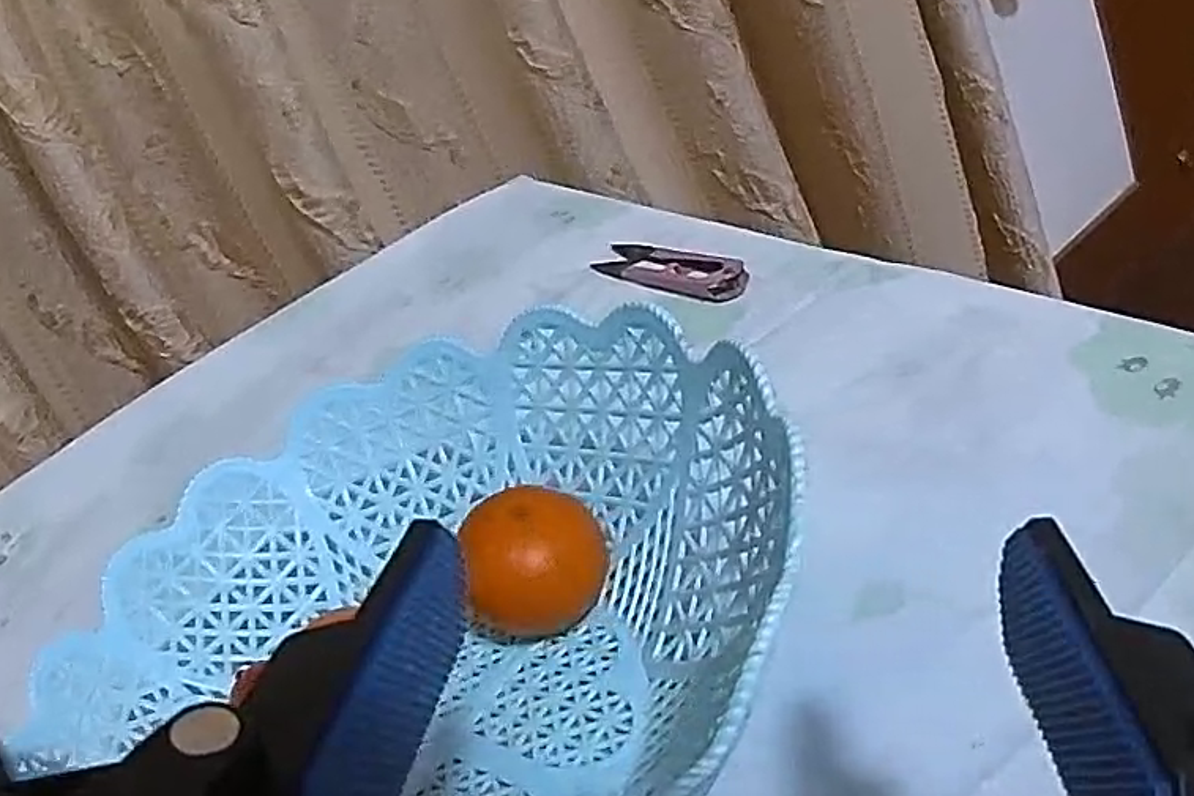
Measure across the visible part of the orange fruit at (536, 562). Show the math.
Real span ~ 3.7 cm
Endpoints: (523, 486), (549, 634)
Apparent span = sqrt((549 - 523)**2 + (634 - 486)**2) = 150 px
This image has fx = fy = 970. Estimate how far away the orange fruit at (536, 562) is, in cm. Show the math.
Depth = focal length * real span / apparent span = 970 * 3.7 / 150 = 23.9 cm
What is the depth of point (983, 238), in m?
1.060
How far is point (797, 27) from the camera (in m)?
0.896
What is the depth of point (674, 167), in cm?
90.7
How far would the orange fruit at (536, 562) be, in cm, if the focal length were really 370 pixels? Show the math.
Depth = focal length * real span / apparent span = 370 * 3.7 / 150 = 9.1 cm
